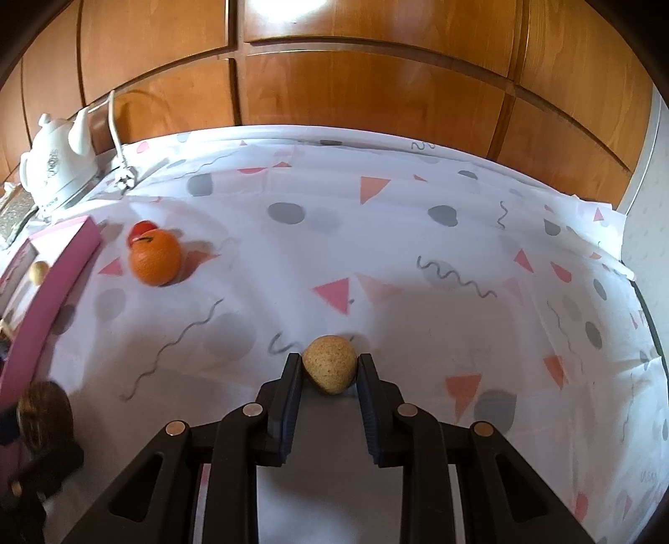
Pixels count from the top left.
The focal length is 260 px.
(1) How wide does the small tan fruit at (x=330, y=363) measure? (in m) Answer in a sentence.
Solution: I'd say 0.026 m.
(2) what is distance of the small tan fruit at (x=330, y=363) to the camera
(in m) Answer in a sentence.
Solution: That's 0.110 m.
